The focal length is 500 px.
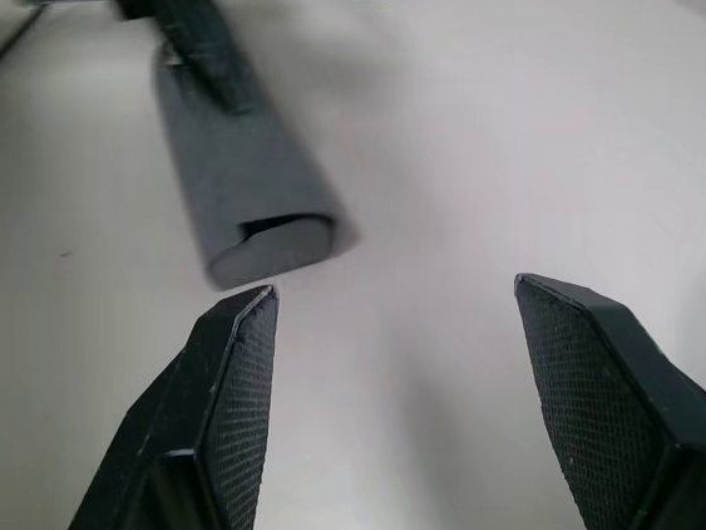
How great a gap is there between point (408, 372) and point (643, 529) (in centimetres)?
13.5

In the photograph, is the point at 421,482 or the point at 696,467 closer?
the point at 696,467

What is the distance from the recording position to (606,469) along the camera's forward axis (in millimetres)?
68

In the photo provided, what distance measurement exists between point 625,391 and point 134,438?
62 mm

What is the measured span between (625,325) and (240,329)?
0.057 meters

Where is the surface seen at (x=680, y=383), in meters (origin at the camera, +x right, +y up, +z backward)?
(0.042, -0.015, -0.063)

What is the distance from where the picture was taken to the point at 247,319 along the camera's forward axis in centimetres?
7.9

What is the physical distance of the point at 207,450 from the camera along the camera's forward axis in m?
0.060

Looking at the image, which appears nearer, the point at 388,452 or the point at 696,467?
the point at 696,467

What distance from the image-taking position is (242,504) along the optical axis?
71 millimetres

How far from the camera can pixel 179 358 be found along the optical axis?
0.070m

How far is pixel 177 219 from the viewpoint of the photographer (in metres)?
0.250

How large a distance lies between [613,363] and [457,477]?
12.1 centimetres

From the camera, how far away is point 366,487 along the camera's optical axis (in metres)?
0.170

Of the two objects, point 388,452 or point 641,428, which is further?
point 388,452

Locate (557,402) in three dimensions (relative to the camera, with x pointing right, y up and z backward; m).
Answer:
(0.035, -0.023, -0.084)

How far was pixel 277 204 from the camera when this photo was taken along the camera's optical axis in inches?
8.45

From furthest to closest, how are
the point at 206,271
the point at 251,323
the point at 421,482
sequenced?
the point at 206,271
the point at 421,482
the point at 251,323

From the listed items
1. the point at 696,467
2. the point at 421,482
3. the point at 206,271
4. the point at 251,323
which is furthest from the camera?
the point at 206,271

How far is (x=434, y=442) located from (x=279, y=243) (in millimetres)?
104

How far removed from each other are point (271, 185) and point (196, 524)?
0.572 feet

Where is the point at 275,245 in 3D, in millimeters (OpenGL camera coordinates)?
(-34, 9, -219)

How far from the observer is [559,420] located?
8.2 cm
